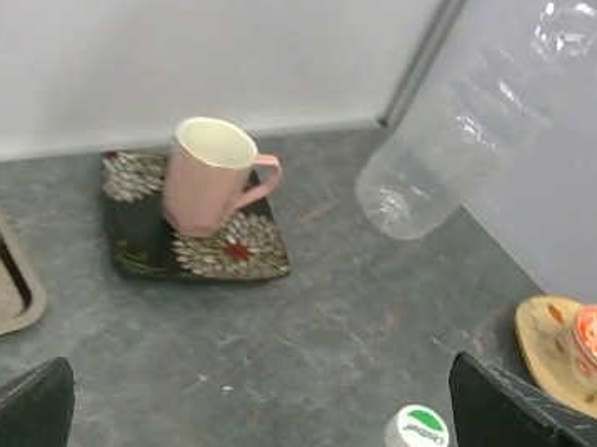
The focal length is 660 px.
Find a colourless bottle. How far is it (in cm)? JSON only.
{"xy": [471, 125], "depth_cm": 37.9}
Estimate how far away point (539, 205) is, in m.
0.917
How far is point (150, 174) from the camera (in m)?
0.762
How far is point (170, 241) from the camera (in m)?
0.706
